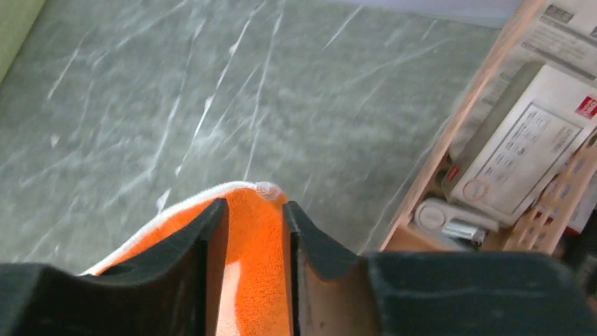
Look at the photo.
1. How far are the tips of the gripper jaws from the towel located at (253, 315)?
around 18.6 cm
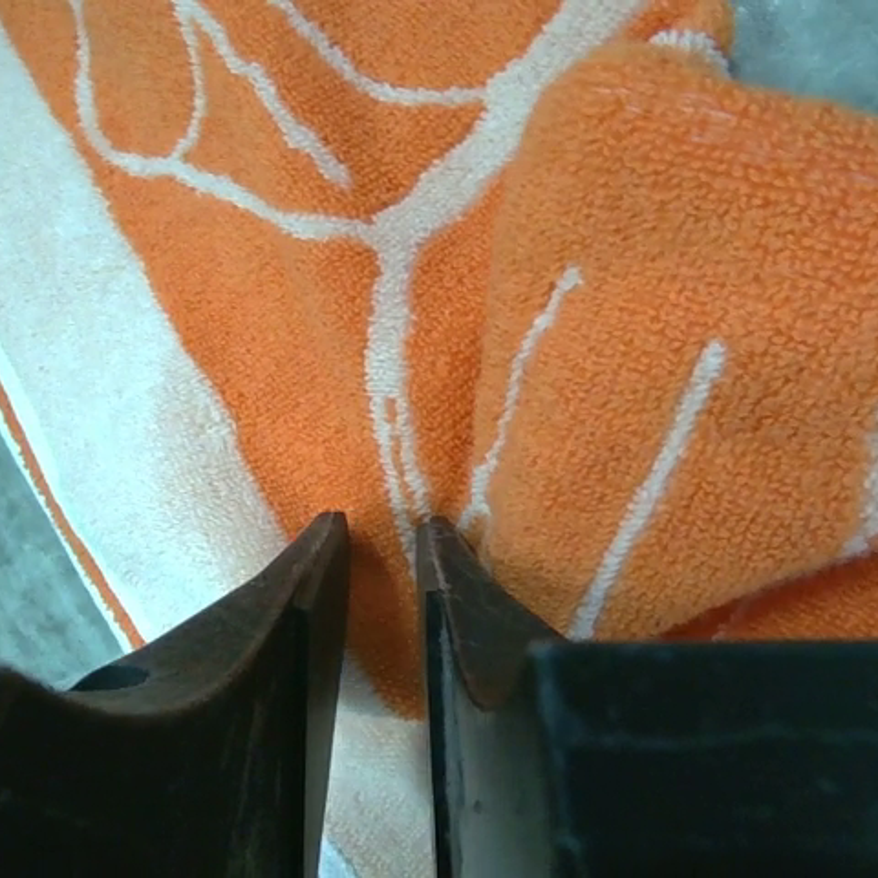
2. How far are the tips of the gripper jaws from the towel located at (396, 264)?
around 5.0 cm
